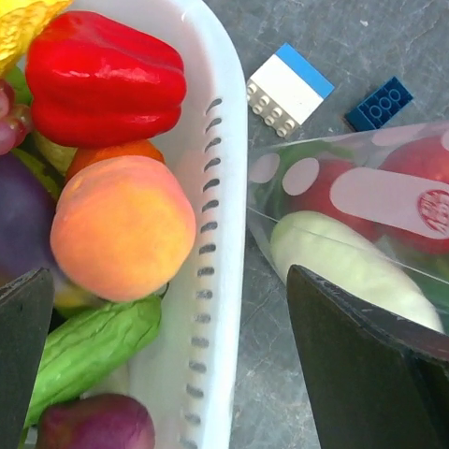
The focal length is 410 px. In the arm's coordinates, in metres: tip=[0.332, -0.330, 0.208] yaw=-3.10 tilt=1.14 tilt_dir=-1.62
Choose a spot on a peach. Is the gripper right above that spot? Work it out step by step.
Peach: pixel (122, 238)
Where the gripper would land: (149, 290)
Gap right in the image: about -0.015 m
Gap up in the image: about 0.022 m
Image right, in the arm's axes = (cos(yaw), sin(yaw)) = (cos(-3.10), sin(-3.10)) = (-0.999, -0.042)
Image up, in the arm's axes = (-sin(yaw), cos(yaw)) = (0.042, -0.999)
Move = gap right * image right + gap up * image up = -0.015 * (-0.999, -0.042) + 0.022 * (0.042, -0.999) = (0.016, -0.021) m
Goal = tip + move = (0.332, -0.330) + (0.016, -0.021) = (0.348, -0.351) m
Distance to move = sqrt(0.016^2 + (-0.021)^2) = 0.026 m
Lined up (within 0.02 m)? 0.026 >= 0.02, so no
